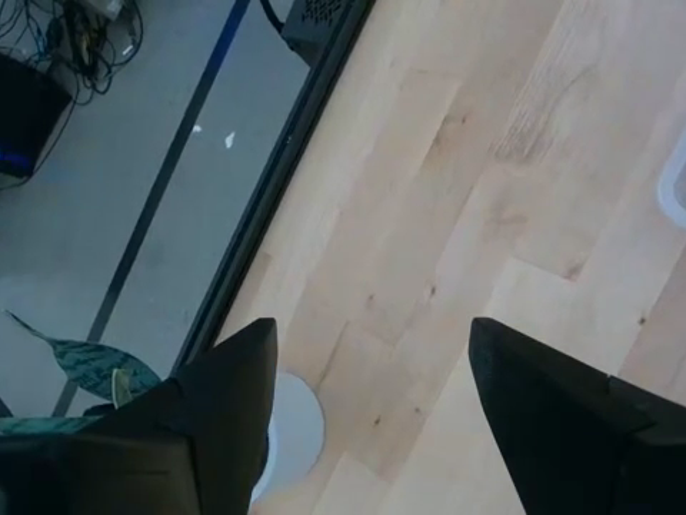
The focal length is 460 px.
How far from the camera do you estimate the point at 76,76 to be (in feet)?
6.827

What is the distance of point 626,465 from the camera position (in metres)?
0.058

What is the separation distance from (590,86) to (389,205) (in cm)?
17.0

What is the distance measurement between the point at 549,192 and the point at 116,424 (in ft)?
1.106

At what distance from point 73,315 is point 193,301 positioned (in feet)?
2.213

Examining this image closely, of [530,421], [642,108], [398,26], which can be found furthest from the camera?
[398,26]

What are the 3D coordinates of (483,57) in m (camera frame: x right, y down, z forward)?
(0.113, -0.160, 0.374)

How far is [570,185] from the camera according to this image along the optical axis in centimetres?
33.1

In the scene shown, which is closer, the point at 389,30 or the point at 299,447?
the point at 299,447

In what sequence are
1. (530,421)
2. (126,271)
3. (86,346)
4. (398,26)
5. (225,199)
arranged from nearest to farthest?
(530,421) < (86,346) < (398,26) < (225,199) < (126,271)

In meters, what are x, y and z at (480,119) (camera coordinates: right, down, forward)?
(0.109, -0.109, 0.367)

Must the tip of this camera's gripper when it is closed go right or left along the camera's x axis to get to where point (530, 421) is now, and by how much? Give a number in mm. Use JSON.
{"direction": "right", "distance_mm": 24}

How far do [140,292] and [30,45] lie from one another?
1.317 metres

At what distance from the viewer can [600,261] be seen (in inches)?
12.42

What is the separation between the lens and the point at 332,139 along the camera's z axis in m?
0.424

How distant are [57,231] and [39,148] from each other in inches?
17.81

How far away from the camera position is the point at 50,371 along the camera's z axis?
1912mm

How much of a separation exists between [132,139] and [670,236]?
193.7cm

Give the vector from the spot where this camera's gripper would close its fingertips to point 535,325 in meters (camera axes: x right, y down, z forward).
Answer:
(0.127, 0.028, 0.218)

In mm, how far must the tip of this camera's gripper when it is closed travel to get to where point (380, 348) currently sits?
271

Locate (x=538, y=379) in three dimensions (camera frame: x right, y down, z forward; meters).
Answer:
(0.032, 0.020, 0.077)

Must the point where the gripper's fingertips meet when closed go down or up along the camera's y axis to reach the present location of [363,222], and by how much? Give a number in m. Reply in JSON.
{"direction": "up", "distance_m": 0.050}

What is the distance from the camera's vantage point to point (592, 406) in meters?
0.064

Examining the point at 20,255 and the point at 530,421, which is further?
the point at 20,255

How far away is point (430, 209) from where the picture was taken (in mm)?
374

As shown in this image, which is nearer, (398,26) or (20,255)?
(398,26)

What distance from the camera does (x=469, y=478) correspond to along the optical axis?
1.083 feet
